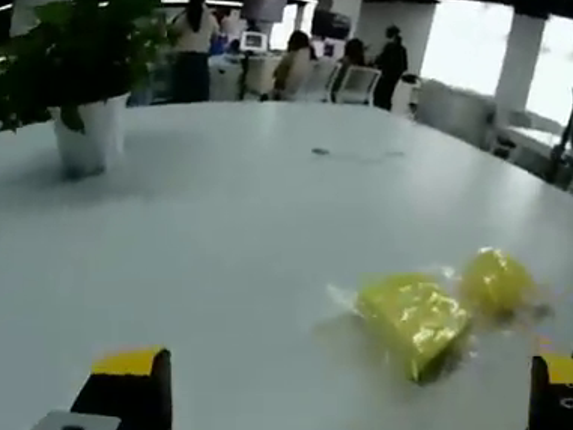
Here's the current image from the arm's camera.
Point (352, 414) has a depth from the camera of 19.4 cm.
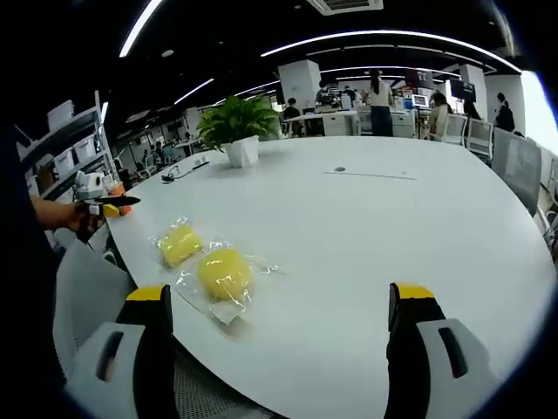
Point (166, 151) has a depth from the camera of 486.7 cm.
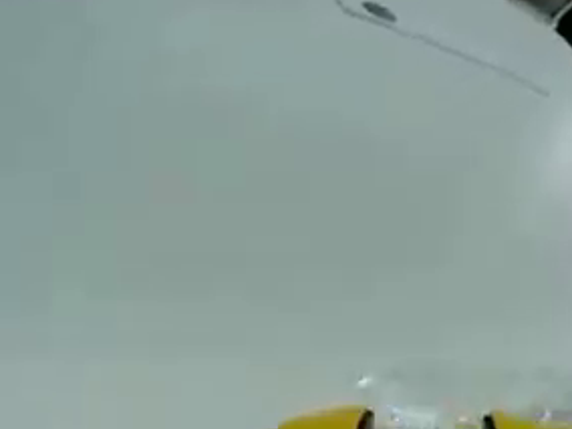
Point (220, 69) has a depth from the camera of 23.8 cm.
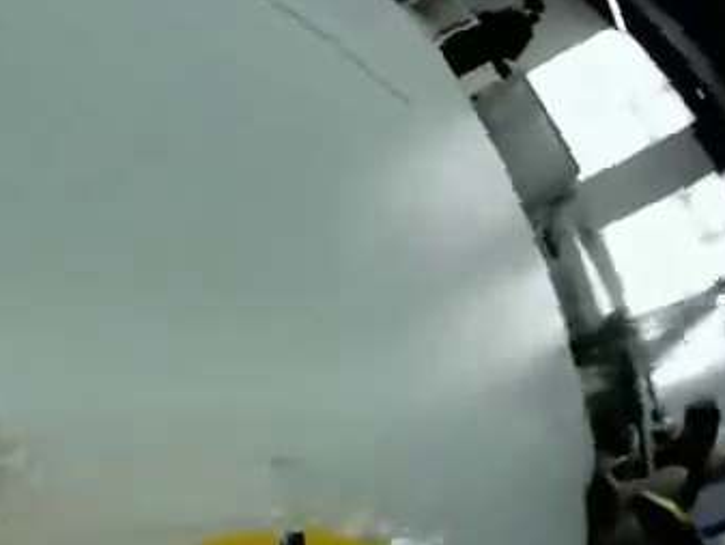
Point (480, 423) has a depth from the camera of 31.3 cm.
